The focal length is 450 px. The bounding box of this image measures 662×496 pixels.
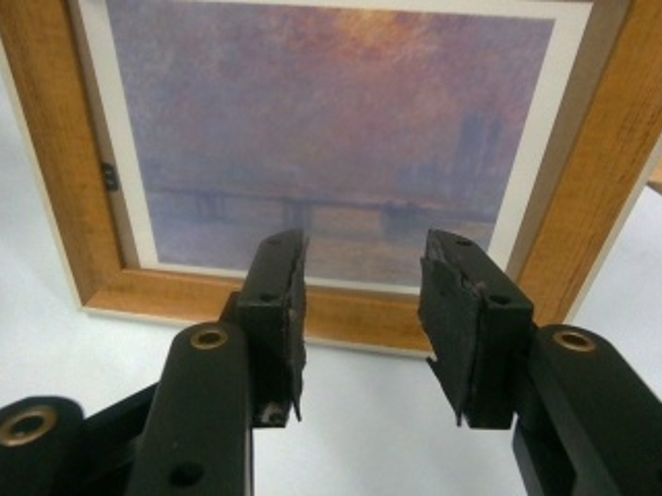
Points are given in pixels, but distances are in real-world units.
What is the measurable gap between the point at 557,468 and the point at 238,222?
6.58 inches

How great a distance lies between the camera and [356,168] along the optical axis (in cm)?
18.6

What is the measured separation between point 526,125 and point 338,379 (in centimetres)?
14.8

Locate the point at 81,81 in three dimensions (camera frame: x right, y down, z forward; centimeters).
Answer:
(-9.7, -6.5, 17.2)

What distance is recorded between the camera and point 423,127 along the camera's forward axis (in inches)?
6.86

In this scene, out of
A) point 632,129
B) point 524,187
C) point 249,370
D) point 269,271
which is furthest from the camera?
point 524,187

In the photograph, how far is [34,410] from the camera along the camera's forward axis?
0.056 meters

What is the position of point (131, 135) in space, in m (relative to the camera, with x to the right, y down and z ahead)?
(-0.084, -0.047, 0.186)

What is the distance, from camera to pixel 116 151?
7.52 inches

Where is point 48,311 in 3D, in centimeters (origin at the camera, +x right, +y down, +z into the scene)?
(-15.7, 3.5, 24.4)

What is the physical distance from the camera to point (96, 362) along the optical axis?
230 millimetres

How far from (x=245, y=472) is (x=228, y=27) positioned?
15.4 centimetres

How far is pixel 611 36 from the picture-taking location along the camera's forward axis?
14.8 centimetres

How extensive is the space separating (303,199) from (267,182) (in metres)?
0.017

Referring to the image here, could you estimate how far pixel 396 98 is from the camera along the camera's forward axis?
169mm

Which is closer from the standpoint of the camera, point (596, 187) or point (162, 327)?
point (596, 187)

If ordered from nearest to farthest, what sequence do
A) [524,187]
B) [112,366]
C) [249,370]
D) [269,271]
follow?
[249,370]
[269,271]
[524,187]
[112,366]

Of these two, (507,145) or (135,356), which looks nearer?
(507,145)

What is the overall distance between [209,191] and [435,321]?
133mm

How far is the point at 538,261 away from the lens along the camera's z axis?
19.4cm

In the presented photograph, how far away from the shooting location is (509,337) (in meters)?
0.075

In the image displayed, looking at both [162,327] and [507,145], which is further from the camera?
[162,327]
